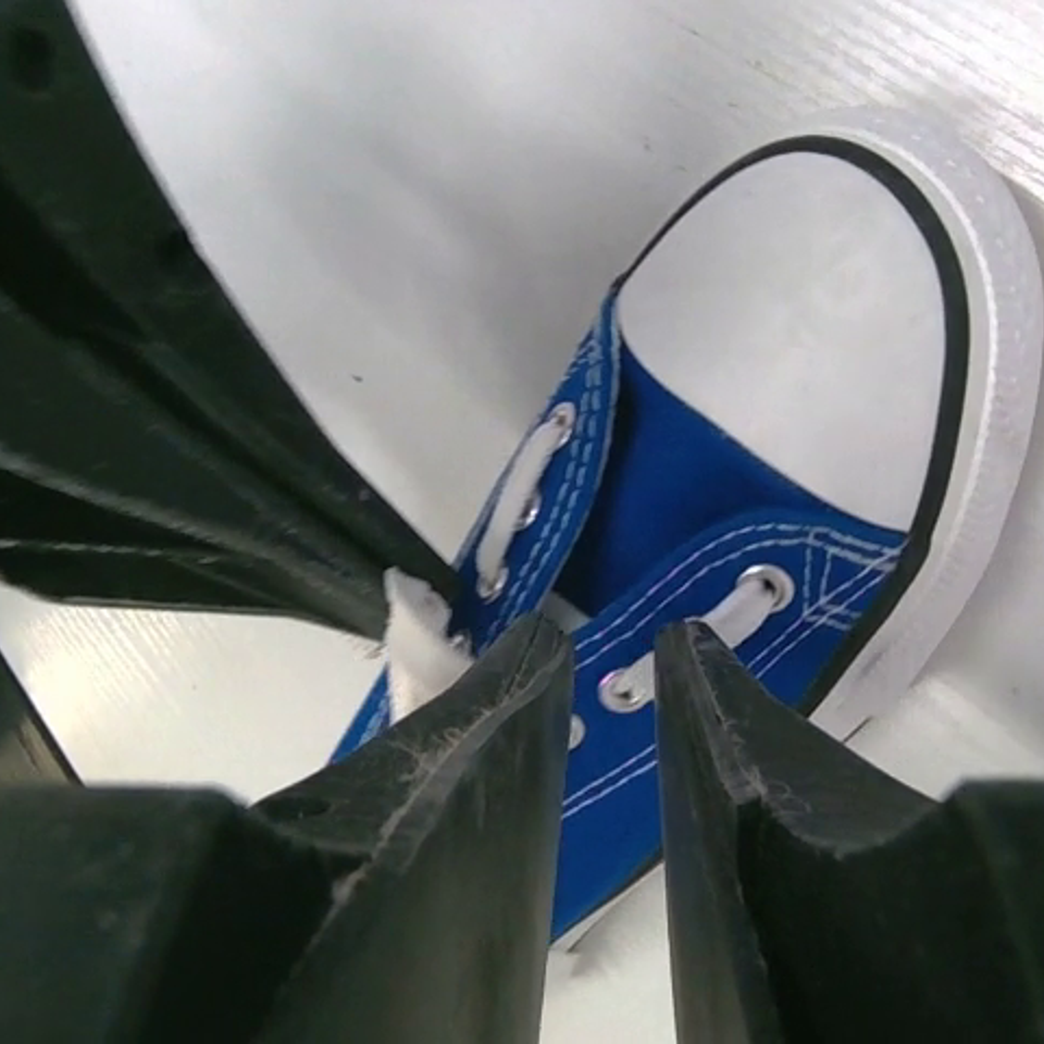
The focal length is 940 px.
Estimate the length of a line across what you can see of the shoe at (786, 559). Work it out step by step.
Physical size ≈ 8.6 cm
Opposite edges: (559, 384), (924, 666)
Apparent size = √((924 − 559)² + (666 − 384)²) = 461 px
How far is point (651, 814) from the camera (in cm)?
18.6
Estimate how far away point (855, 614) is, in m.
0.163
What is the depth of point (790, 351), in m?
0.153
